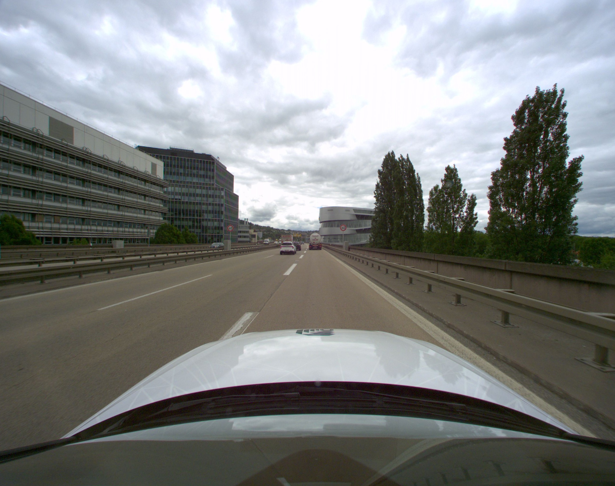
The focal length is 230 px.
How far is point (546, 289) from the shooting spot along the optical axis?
429 cm

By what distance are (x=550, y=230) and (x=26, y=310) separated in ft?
80.8

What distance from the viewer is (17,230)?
25.8 metres

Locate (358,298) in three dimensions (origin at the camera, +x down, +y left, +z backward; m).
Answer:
(1.54, -1.29, -6.37)

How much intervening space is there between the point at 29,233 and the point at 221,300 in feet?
123

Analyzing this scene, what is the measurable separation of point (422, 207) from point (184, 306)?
120 feet

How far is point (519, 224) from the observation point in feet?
60.8

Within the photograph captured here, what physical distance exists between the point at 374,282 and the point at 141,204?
76856mm

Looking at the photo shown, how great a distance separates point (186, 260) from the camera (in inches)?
708

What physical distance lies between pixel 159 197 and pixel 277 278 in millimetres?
81460

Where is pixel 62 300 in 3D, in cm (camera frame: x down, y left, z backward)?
(160, 688, -634)

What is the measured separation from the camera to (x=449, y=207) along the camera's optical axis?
2617cm

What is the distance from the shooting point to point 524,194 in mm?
17444

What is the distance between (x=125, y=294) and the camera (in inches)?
279

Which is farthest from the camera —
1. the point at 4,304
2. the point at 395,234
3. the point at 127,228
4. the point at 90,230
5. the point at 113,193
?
the point at 127,228

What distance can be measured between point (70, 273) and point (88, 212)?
57.3m

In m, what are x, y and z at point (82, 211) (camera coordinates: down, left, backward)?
(-6.42, 49.73, -49.98)

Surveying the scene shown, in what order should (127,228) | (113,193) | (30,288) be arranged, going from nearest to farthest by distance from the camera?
(30,288), (113,193), (127,228)

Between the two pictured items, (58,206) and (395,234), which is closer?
(395,234)

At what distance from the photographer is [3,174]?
37540 millimetres

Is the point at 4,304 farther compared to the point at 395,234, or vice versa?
the point at 395,234

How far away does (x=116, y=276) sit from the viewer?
418 inches
